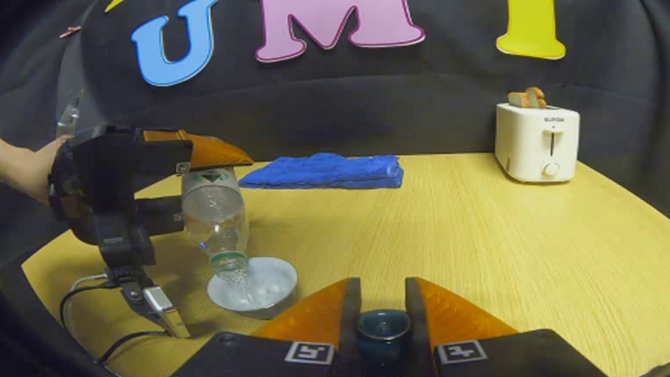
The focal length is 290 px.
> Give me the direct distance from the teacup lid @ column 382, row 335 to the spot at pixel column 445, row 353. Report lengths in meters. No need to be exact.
0.04
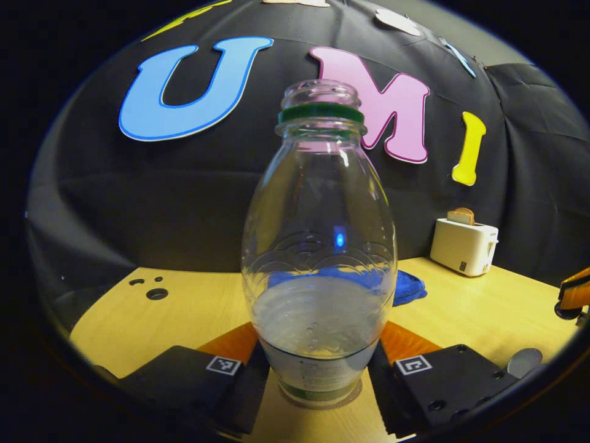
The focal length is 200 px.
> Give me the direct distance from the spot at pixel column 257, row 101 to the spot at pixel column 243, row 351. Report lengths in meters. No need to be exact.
0.44
